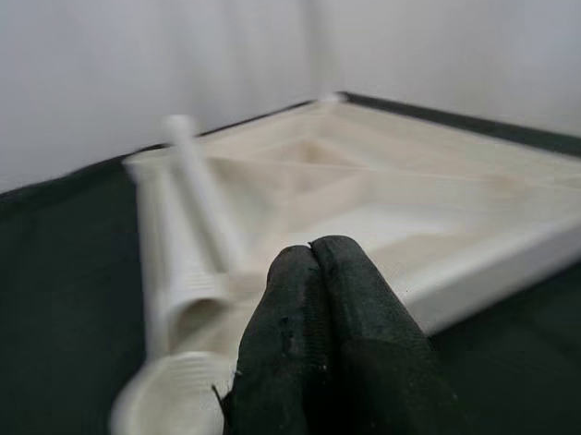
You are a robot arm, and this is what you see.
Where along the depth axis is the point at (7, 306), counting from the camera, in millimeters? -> 340 mm
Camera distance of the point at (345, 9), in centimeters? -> 78 cm
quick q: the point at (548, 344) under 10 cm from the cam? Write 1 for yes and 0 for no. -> 0
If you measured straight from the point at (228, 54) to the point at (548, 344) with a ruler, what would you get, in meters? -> 0.72 m
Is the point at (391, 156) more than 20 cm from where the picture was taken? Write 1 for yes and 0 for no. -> 1
